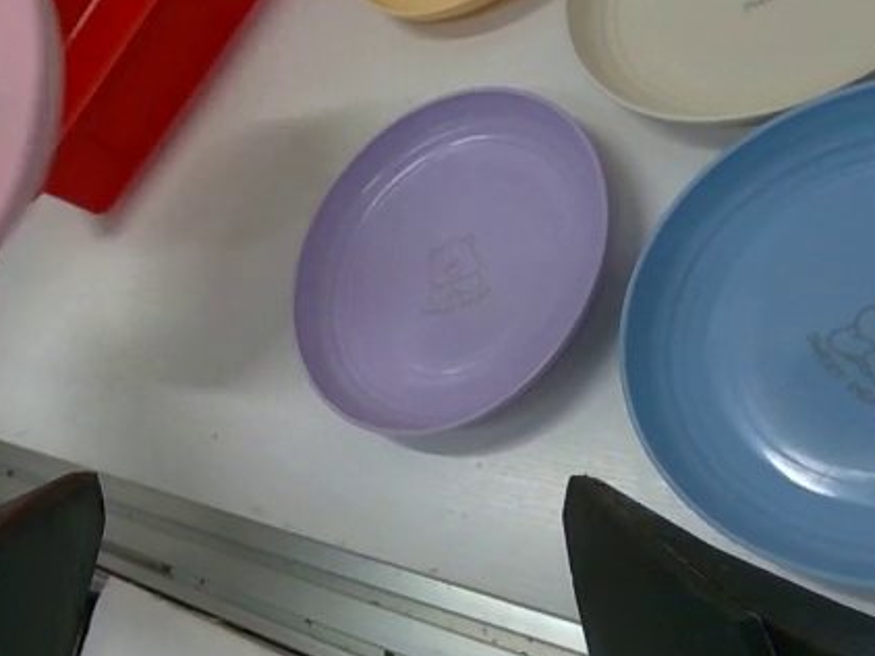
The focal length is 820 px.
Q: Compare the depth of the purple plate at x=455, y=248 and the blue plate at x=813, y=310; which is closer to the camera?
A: blue plate
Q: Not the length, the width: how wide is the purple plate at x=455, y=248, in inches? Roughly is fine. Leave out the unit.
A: 8
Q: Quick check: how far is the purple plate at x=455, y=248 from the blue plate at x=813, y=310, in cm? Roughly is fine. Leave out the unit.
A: 19
